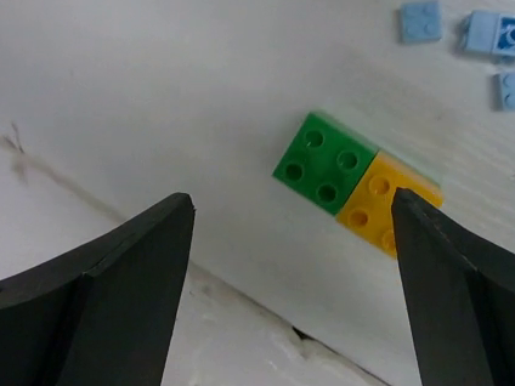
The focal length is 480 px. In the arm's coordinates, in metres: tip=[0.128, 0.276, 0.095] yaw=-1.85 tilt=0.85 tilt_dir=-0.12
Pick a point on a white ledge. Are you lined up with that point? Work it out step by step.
White ledge: at (63, 197)
Where the gripper would land if lowered straight down: (316, 183)
Error right in the picture ~ -0.139 m
Error up in the picture ~ -0.013 m
Picture right, in the arm's axes = (cos(yaw), sin(yaw)) = (cos(-1.85), sin(-1.85)) = (-0.276, -0.961)
Picture up, in the arm's axes = (-sin(yaw), cos(yaw)) = (0.961, -0.276)
Move = error right * picture right + error up * picture up = -0.139 * (-0.276, -0.961) + (-0.013) * (0.961, -0.276) = (0.026, 0.137) m
New position = tip + move = (0.128, 0.276) + (0.026, 0.137) = (0.154, 0.413) m
Distance to move = sqrt(0.026**2 + 0.137**2) = 0.139 m
Lined up (within 0.02 m)? 0.139 >= 0.02, so no
